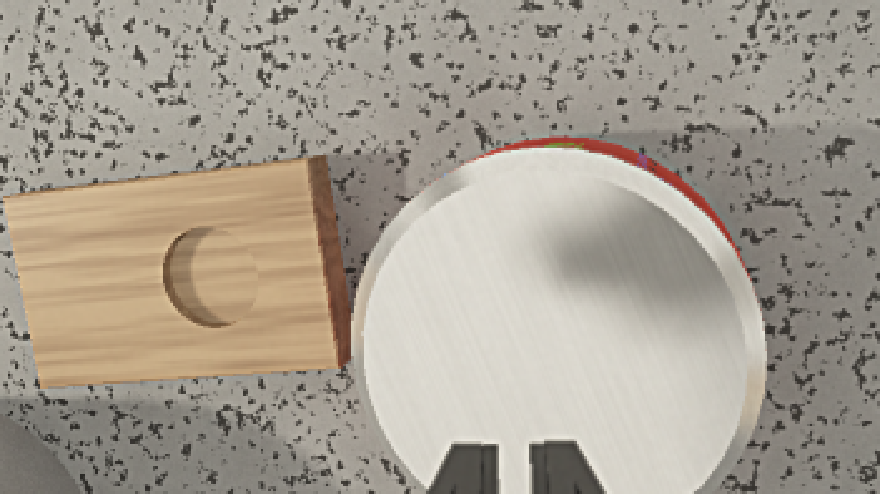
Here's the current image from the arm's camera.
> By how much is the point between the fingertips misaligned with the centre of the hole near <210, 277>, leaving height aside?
3.5 inches.
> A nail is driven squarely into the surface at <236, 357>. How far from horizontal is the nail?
90°.
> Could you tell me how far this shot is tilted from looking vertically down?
19°.
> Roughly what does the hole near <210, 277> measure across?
1.0 inches.
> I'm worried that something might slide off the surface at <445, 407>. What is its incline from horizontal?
0°.
